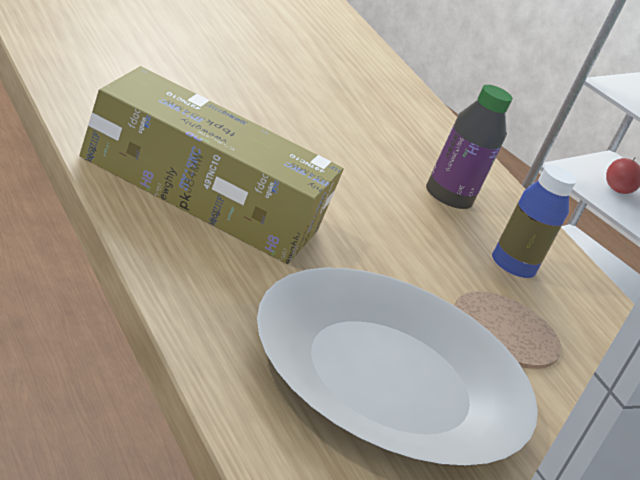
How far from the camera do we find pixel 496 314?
104.3 centimetres

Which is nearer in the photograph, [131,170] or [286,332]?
[286,332]

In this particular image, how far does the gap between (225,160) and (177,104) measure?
75 mm

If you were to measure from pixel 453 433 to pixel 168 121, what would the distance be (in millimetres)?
332

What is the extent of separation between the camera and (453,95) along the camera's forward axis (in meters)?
3.934

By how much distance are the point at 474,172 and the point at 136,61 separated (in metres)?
0.343

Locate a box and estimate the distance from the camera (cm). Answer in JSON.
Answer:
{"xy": [210, 162], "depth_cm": 98.6}

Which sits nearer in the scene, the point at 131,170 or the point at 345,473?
the point at 345,473

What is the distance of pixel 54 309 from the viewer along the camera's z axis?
7.805 feet

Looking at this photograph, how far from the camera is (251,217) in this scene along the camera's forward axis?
0.993 m

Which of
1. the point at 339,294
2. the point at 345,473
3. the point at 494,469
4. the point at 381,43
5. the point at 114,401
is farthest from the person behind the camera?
the point at 114,401

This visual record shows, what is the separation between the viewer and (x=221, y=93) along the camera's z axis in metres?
1.223

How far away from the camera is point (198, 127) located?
0.999 meters

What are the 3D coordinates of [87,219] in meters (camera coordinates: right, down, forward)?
(-0.178, -0.016, 0.961)

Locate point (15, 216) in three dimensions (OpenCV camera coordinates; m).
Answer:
(-0.630, -0.049, 2.593)

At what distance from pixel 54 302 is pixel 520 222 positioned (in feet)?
4.823

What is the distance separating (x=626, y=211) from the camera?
2288mm

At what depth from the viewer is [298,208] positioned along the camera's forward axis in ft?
3.202
